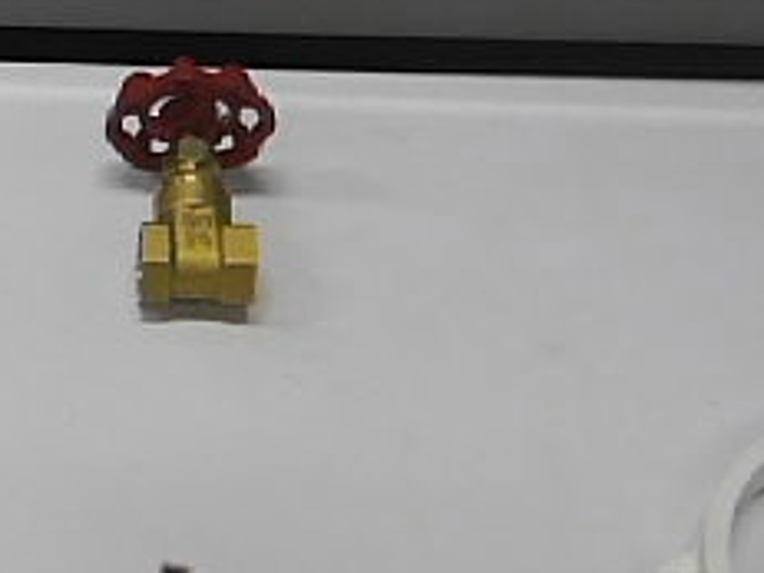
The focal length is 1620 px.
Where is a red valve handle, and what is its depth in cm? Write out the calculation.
Pixel: (213, 104)
Endpoints: (106, 116), (271, 109)
Size in pixels = √((271 − 106)² + (116 − 109)²) = 165 px
True size ≈ 5.1 cm
Distance from the camera = focal length × true size / size in pixels = 1620 × 5.1 / 165 = 50.1 cm
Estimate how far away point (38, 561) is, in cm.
41.5
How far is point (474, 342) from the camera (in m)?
0.478
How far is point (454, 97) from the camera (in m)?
0.559
